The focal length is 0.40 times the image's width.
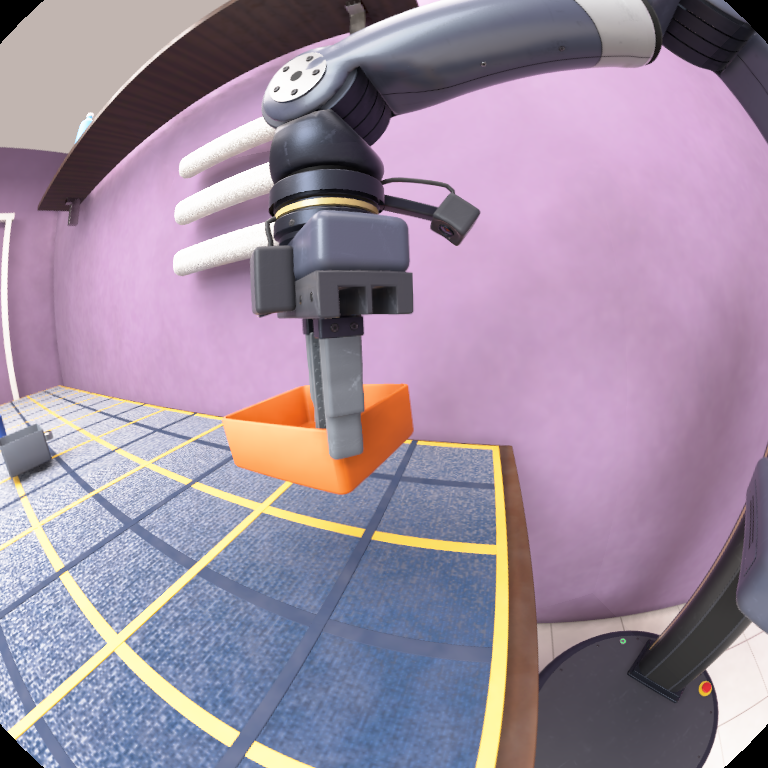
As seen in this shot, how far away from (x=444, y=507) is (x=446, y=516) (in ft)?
0.070

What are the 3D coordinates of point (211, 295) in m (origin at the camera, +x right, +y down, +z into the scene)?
(-0.524, -0.269, 0.813)

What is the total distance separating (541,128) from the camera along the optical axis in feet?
1.517

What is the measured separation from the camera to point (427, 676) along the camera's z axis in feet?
0.564

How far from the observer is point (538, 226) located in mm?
535

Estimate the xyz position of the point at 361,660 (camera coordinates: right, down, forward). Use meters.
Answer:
(-0.019, 0.238, 0.191)

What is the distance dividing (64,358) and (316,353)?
261.4 cm

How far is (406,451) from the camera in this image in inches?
23.49

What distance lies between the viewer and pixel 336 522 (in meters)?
0.390

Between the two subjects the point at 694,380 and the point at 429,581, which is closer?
the point at 429,581

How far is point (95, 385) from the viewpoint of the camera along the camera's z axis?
1238 millimetres

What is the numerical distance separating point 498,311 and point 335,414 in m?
0.541

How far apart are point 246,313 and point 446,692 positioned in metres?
0.886

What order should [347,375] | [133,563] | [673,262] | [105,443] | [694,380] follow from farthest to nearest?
1. [105,443]
2. [694,380]
3. [673,262]
4. [133,563]
5. [347,375]

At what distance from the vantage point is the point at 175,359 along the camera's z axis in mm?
928

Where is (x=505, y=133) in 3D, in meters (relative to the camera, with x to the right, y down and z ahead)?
(0.271, -0.559, 0.492)

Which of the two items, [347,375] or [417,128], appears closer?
[347,375]

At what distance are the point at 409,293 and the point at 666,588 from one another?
136.2 centimetres

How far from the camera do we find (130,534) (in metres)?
0.306

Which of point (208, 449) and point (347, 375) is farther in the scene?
point (208, 449)

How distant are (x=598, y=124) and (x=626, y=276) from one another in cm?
38.2

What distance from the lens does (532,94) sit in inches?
17.18

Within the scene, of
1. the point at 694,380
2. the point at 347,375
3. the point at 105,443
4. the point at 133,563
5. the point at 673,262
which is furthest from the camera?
the point at 105,443
